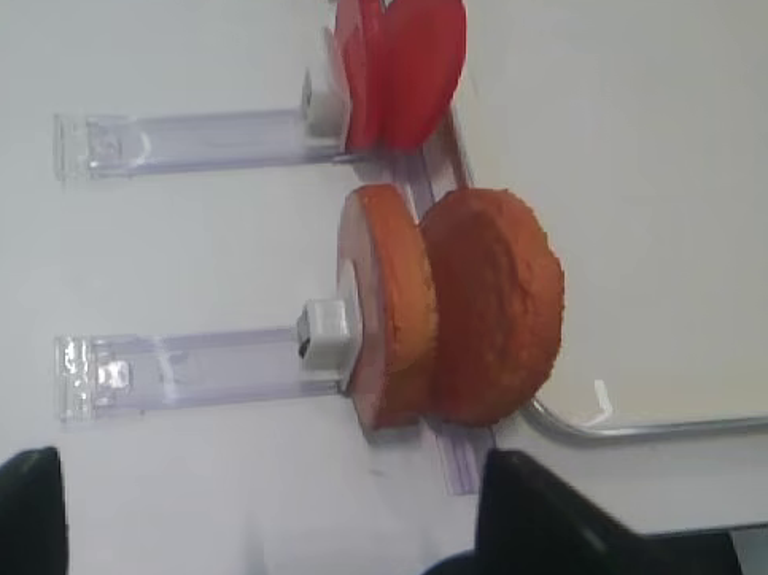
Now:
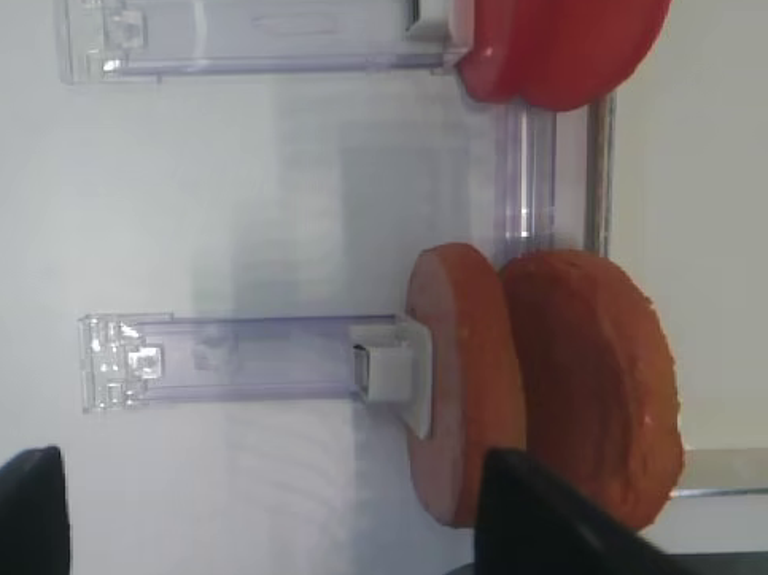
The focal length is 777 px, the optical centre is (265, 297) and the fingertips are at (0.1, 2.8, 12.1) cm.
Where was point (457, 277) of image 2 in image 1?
[369, 202]
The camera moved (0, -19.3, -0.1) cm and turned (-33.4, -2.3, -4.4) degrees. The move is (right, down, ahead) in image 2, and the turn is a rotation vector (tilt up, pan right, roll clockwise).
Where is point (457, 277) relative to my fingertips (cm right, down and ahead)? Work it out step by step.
In image 1: (369, 202)
Lens distortion: small
Corrected for the turn = (369, 202) rotated by (33.4, 2.3, 4.4) degrees = (469, -352)
Disparity in y = -352 - 277 = -629 px
Pixels from centre = -352 - 297 = -649 px
Depth = (focal length * move down - pixels from centre * move ahead) / disparity = (777 * (-19.3) - (-649) * (-0.1)) / (-629) = (-14996.1 - 64.9) / (-629) = -15061 / (-629) = 23.9 cm
Right of the camera = (x - centre x) * depth / focal length = (457 - 265) * 23.9 / 777 = 5.9 cm
Down from the camera = (y - centre y) * depth / focal length = (277 - 297) * 23.9 / 777 = -0.6 cm
Offset = (right, down, depth) - fingertips = (5.9, -0.6, 23.9) - (0.1, 2.8, 12.1) = (5.8, -3.4, 11.8) cm
Between the fingers? no
